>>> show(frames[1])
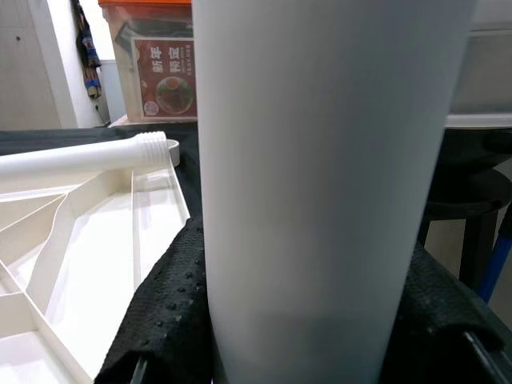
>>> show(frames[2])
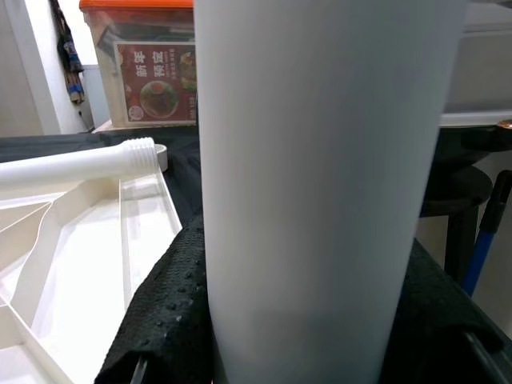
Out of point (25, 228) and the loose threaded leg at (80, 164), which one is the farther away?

the loose threaded leg at (80, 164)

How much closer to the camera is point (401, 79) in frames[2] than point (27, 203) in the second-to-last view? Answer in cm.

27.2 cm

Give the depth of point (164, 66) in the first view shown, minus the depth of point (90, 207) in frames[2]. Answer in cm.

44.3 cm

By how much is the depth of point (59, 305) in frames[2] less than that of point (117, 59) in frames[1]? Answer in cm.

55.5 cm

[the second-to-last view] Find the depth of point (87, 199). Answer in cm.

about 33.8 cm

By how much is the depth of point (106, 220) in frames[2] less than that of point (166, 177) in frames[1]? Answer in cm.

6.9 cm

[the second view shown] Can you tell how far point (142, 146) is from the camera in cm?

about 40.8 cm

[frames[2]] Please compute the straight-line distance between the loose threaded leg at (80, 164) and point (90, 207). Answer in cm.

about 6.1 cm

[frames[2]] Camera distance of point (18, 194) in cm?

about 36.1 cm

